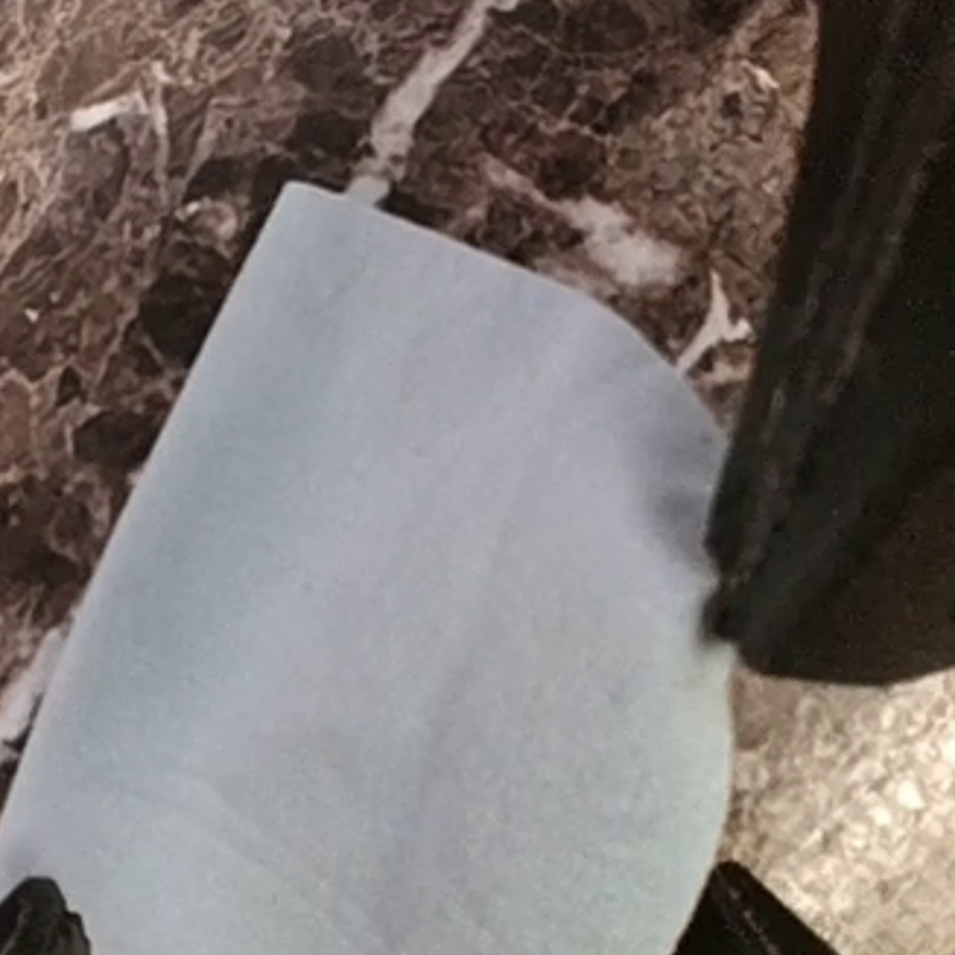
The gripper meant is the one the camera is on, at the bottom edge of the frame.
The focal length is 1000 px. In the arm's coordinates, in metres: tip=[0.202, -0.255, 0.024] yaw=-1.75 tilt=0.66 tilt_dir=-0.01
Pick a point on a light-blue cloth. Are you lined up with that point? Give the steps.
Light-blue cloth: pixel (369, 792)
Spot straight below the gripper: (395, 902)
Offset right in the image ≈ -0.003 m
Offset up in the image ≈ 0.012 m
Image right, in the arm's axes = (cos(yaw), sin(yaw)) = (cos(-1.75), sin(-1.75)) = (-0.178, -0.984)
Image up, in the arm's axes = (-sin(yaw), cos(yaw)) = (0.984, -0.178)
Move = offset right · image right + offset up · image up = -0.003 · (-0.178, -0.984) + 0.012 · (0.984, -0.178) = (0.012, 0.001) m
Target = tip + move = (0.202, -0.255) + (0.012, 0.001) = (0.214, -0.254) m
Length of the move = √(0.012² + 0.001²) = 0.012 m
Lined up (within 0.02 m)? 0.012 < 0.02, so yes
